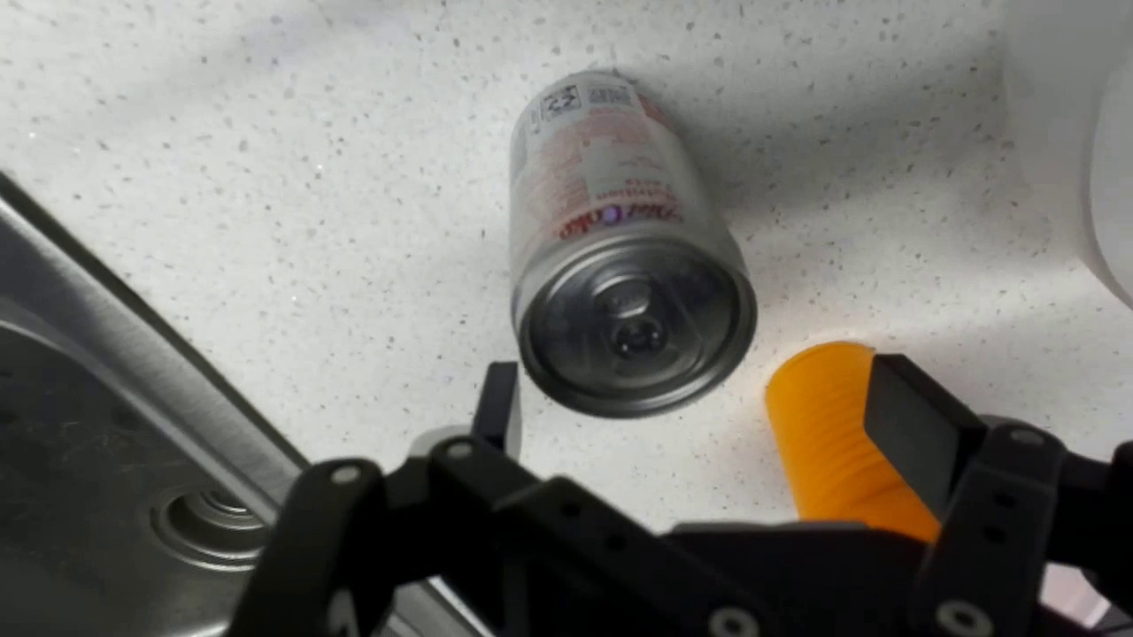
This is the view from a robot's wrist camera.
Q1. Before the grasp: does the can fit within a 1 inch grip aperture? Write 1 for yes and 0 for no.
A1. 0

Q2. Need depth of the orange cup from the camera. In inches, please.
A2. 10.1 inches.

Q3. how far apart the orange cup at (823, 433) and the can at (612, 177)
In inches, please.
A3. 6.4 inches.

Q4. What's the depth of the can in this frame (inches)?
A4. 5.9 inches.

